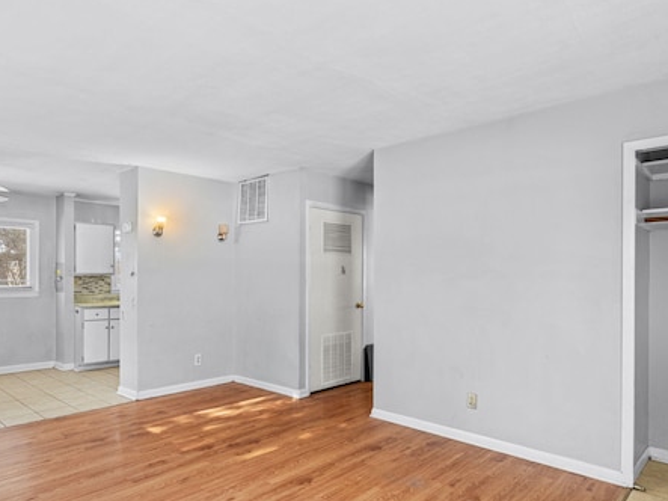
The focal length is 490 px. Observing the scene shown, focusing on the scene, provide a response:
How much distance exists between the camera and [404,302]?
171 inches

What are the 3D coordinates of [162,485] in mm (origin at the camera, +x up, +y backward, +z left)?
(-1521, -3064, 1120)

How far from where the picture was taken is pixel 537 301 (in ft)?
11.9

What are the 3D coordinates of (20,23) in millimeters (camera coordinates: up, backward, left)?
(1051, -2151, 1454)

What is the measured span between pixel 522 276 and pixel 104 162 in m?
4.06

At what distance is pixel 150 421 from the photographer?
4.32m

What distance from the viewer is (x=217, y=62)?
2.66 m

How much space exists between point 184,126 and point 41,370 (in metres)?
4.77

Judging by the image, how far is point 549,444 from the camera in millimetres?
3522

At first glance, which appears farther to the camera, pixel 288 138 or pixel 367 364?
pixel 367 364

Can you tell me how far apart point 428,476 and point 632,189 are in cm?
227

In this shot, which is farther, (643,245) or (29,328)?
(29,328)

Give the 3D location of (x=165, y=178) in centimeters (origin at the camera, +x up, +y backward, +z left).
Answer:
(80, -531, 190)

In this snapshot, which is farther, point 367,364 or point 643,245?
point 367,364

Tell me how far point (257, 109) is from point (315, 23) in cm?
123

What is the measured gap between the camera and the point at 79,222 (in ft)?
22.9

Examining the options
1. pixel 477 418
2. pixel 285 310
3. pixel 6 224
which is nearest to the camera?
pixel 477 418

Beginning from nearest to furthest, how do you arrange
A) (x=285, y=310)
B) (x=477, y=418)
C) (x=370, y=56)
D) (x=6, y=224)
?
1. (x=370, y=56)
2. (x=477, y=418)
3. (x=285, y=310)
4. (x=6, y=224)

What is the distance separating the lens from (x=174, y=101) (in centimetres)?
322

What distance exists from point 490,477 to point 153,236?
154 inches

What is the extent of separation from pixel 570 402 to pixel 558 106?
2042mm

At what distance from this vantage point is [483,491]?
312 cm

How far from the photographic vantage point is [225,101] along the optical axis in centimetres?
325
